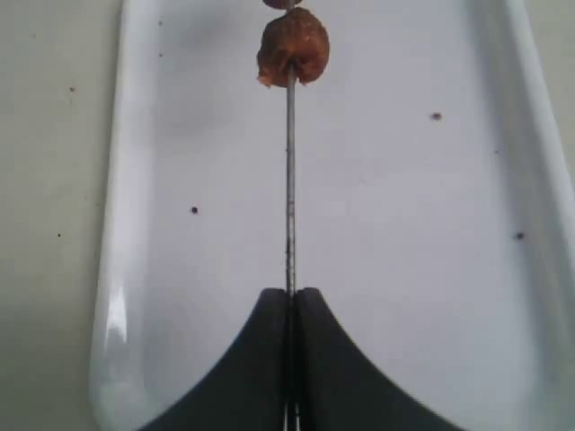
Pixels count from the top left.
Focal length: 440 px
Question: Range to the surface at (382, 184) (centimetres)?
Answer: ~18.4 cm

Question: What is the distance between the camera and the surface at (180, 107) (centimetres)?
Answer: ~22.8 cm

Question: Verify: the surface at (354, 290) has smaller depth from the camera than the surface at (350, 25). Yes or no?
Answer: yes

